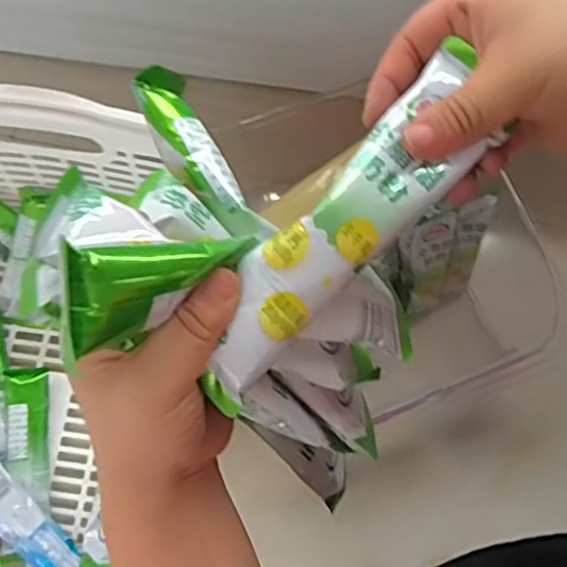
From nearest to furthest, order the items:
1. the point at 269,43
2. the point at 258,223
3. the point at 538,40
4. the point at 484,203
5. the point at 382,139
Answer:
1. the point at 538,40
2. the point at 382,139
3. the point at 258,223
4. the point at 484,203
5. the point at 269,43

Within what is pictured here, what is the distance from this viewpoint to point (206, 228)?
265 mm

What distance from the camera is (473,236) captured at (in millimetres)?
598

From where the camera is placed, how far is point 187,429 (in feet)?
0.84

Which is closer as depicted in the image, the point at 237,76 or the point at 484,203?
the point at 484,203

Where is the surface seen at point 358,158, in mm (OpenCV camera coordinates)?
(29, -48, 246)

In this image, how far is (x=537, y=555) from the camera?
43.1 centimetres

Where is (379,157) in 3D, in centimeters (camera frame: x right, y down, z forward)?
(3.7, -4.9, 24.4)

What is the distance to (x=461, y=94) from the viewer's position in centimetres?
23.6

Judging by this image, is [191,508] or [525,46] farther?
[191,508]

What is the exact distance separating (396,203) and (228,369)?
0.297 ft

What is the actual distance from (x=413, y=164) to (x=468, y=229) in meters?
0.36

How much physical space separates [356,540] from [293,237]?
45.5 cm

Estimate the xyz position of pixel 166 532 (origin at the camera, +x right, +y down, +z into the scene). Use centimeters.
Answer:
(-4.6, 9.8, 26.8)

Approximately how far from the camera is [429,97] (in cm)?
25.0

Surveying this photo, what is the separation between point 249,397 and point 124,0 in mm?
501

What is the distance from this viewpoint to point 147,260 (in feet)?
0.73

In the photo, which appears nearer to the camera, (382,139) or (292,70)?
(382,139)

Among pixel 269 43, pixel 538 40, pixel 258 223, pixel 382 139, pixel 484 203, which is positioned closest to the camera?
pixel 538 40

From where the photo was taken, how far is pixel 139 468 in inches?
10.33

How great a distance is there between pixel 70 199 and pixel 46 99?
27.7cm

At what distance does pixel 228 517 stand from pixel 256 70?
1.703 ft

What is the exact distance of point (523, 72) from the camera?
0.23m
